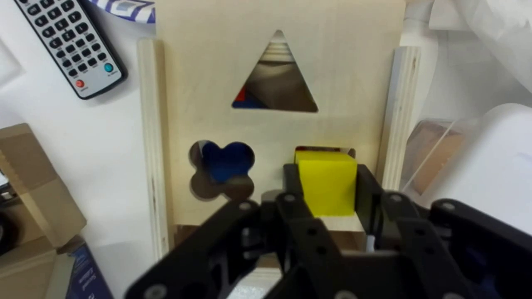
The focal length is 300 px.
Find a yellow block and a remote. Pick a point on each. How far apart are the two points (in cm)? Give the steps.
Yellow block: at (327, 167), depth ≈ 14.9 cm
Remote: at (76, 44), depth ≈ 25.8 cm
Gap across the image ≈ 21.5 cm
Depth gap = 25.8 - 14.9 = 10.9 cm
Straight-line distance = √(gap across the image² + depth gap²) = √(21.5² + 10.9²) = 24.1 cm
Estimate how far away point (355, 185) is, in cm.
15.2
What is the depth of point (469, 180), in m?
0.19
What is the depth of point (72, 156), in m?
0.31
